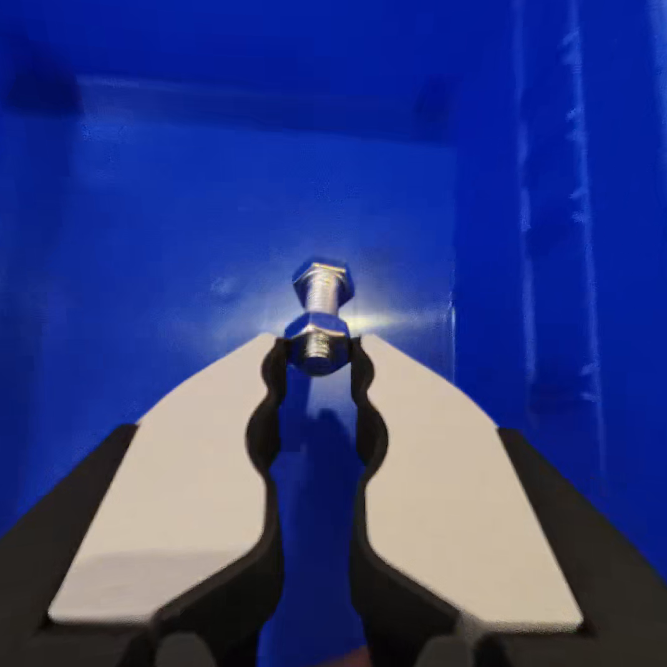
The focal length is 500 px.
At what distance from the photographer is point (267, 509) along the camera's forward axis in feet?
0.24

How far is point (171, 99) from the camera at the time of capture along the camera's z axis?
215 millimetres

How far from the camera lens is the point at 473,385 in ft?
0.60

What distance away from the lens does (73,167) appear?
20.3 cm

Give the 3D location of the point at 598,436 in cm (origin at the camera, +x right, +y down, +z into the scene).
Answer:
(6.3, 2.6, 12.1)

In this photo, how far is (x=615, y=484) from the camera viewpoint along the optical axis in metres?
0.12

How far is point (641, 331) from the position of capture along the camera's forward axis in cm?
11.4

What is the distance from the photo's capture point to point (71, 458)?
176 mm

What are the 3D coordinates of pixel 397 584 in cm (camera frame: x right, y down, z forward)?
(0.8, 3.4, 6.5)

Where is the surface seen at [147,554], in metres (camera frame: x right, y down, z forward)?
(-0.026, 0.031, 0.067)

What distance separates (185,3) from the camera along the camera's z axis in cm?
18.4

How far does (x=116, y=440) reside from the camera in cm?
8.8
